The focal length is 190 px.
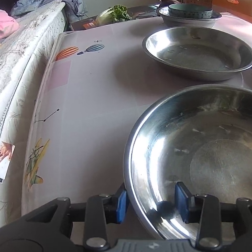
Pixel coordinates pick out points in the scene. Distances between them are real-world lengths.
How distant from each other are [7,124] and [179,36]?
385mm

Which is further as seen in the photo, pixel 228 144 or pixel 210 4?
pixel 210 4

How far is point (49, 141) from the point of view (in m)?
0.233

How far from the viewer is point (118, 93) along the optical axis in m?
0.274

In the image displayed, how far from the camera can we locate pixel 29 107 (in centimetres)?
45.7

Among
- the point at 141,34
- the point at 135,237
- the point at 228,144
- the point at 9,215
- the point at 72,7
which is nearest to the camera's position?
the point at 135,237

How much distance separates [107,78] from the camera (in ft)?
1.006

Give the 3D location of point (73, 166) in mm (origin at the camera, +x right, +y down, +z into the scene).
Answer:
(-58, 44, 201)

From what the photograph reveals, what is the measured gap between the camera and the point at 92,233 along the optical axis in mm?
64

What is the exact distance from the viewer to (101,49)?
0.399m

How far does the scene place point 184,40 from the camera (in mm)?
346

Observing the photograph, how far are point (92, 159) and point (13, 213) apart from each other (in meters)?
0.188

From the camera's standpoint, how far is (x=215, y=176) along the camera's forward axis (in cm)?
15.7

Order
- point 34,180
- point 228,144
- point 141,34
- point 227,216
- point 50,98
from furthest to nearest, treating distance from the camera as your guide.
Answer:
point 141,34 → point 50,98 → point 34,180 → point 228,144 → point 227,216

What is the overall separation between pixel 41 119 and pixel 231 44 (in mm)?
365

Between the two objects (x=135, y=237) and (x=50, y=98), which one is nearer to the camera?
(x=135, y=237)

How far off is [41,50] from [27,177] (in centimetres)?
60.5

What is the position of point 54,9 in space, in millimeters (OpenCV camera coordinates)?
(-440, -687, 920)

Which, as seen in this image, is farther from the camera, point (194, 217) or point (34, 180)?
point (34, 180)

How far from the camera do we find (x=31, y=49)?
0.498m

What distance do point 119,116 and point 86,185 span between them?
96mm

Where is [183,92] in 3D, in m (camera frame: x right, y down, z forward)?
(0.057, -0.034, 0.185)

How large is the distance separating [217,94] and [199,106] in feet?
0.080
